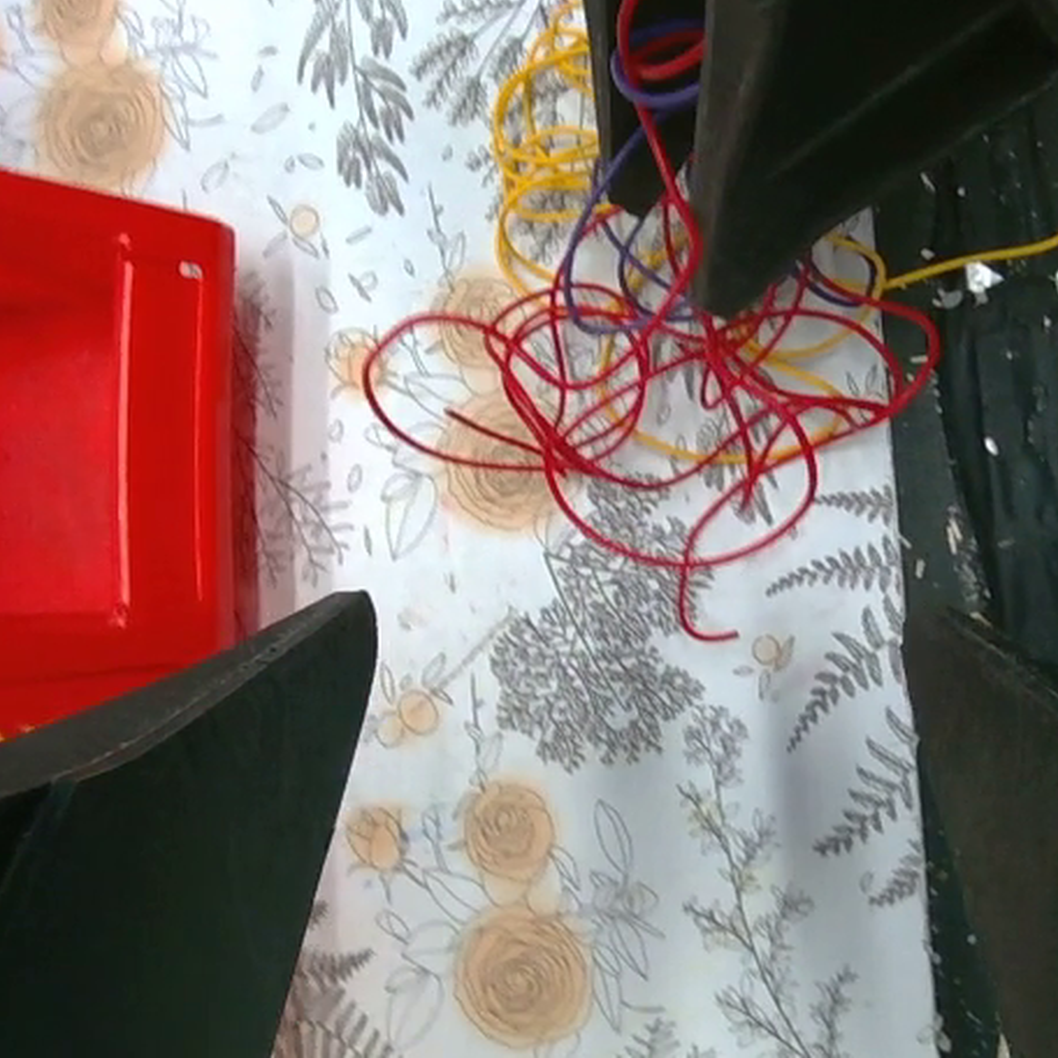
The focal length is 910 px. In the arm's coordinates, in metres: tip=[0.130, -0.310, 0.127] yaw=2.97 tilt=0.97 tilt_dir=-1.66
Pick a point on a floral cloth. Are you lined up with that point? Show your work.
Floral cloth: at (627, 838)
Where the gripper would land if it went straight down: (694, 607)
Error right in the picture ≈ -0.019 m
Error up in the picture ≈ -0.064 m
Picture right, in the arm's axes = (cos(yaw), sin(yaw)) = (cos(2.97), sin(2.97)) = (-0.985, 0.171)
Picture up, in the arm's axes = (-sin(yaw), cos(yaw)) = (-0.171, -0.985)
Move = error right × picture right + error up × picture up = -0.019 × (-0.985, 0.171) + (-0.064) × (-0.171, -0.985) = (0.030, 0.060) m
New position = tip + move = (0.130, -0.310) + (0.030, 0.060) = (0.160, -0.250) m
Distance to move = √(0.030² + 0.060²) = 0.067 m
Lined up (within 0.02 m)? 0.067 ≥ 0.02, so no
